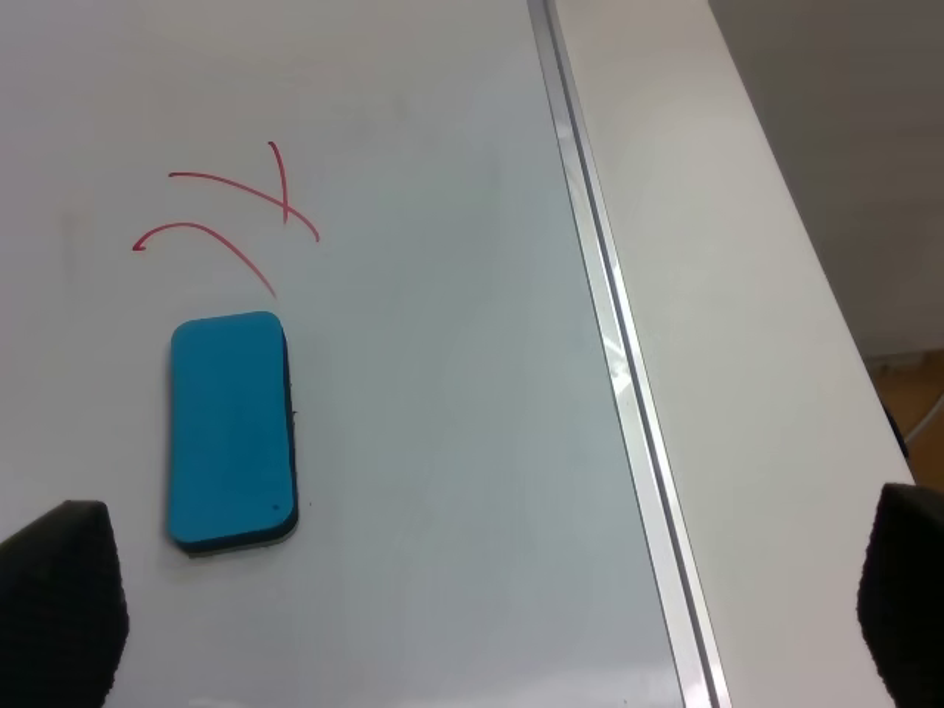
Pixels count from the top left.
<question>Gripper needs to line up with the eraser. Right or left?</question>
<answer>left</answer>
<question>Please determine whether the notes exceeds 1 meter in straight-line distance from the gripper's fingertips.</question>
<answer>nope</answer>
<question>Does the eraser need to move down or up in the image so that it reaches the notes?</question>
<answer>up</answer>
